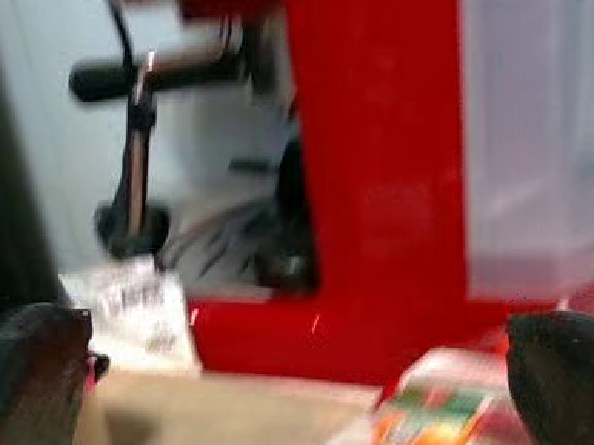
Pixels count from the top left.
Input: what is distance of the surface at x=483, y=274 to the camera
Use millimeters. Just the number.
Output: 255
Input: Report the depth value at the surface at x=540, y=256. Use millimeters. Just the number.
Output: 253
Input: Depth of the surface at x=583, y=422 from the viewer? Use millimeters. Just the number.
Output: 80
